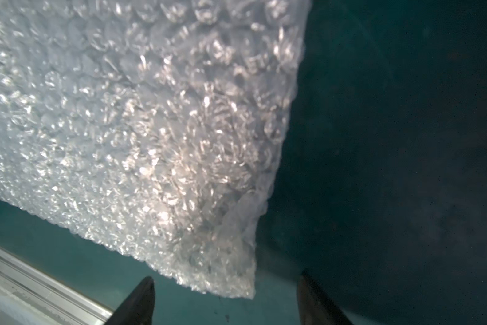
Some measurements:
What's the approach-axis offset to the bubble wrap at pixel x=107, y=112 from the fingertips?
roughly 2.4 centimetres
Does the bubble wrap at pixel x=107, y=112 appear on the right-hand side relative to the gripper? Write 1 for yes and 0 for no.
0
